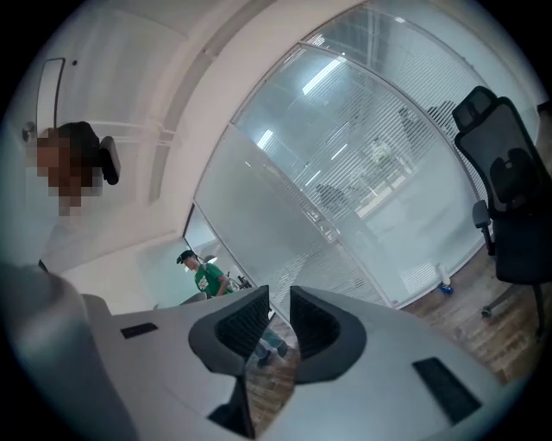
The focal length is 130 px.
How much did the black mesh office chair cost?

I can't tell the chair's price from the photo.

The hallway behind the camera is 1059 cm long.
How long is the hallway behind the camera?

The hallway behind the camera is 1059 cm long.

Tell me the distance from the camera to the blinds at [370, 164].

25.7 inches

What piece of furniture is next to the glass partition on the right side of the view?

A black office chair is next to the glass partition.

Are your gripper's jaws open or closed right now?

Slightly open

